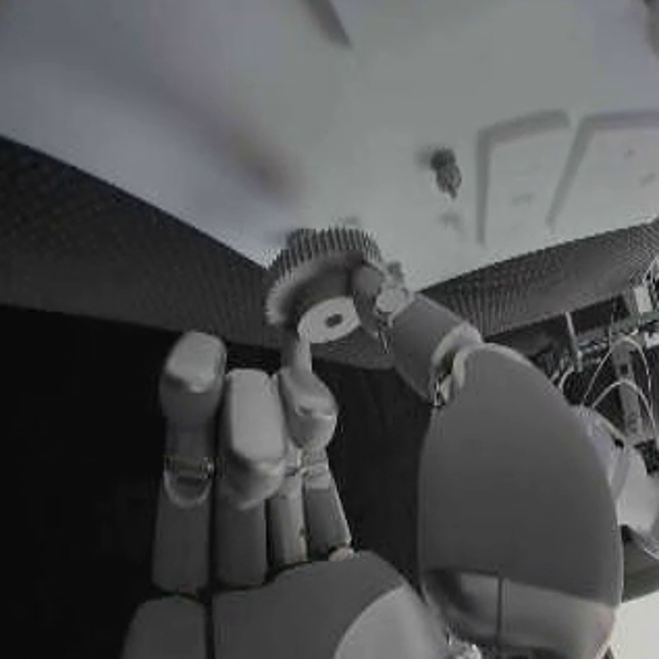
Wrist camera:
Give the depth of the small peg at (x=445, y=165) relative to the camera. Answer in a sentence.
The small peg at (x=445, y=165) is at a depth of 13.6 centimeters.
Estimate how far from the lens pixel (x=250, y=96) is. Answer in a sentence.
The distance from the camera to pixel (x=250, y=96) comes out to 10.1 centimeters.
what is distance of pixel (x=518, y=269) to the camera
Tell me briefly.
The camera is separated from pixel (x=518, y=269) by 29.0 centimeters.
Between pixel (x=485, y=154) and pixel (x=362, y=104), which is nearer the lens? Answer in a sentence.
Between pixel (x=485, y=154) and pixel (x=362, y=104), the nearer to the camera turns out to be pixel (x=362, y=104).
